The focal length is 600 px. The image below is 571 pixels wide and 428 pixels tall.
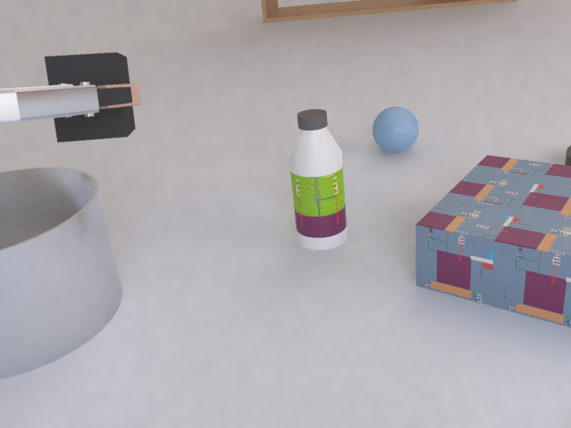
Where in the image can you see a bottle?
(317, 184)

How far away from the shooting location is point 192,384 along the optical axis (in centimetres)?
46.9

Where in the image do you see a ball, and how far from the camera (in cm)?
[395, 129], 83.1 cm

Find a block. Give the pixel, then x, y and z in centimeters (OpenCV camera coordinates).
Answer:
(97, 75), at (-10.6, -7.8, 33.6)

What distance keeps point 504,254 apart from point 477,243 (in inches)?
0.90

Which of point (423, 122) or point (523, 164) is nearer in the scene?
point (523, 164)

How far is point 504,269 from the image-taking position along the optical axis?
0.497 metres

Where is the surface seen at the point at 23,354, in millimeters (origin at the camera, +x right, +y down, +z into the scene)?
(-218, 117, 496)

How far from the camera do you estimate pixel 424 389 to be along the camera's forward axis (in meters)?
0.439

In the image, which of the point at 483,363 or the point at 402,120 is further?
the point at 402,120

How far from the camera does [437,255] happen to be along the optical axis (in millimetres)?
531

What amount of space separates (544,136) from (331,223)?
43.0cm

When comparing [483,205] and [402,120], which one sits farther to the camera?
[402,120]

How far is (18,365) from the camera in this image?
0.498 meters

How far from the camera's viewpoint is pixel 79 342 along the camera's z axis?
52.6cm

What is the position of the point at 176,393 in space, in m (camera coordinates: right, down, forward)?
(-0.084, 0.139, 0.461)

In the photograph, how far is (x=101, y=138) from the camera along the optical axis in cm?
34.3

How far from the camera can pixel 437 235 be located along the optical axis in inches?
20.54

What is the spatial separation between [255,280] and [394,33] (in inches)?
51.80

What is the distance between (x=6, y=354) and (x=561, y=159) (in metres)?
0.693
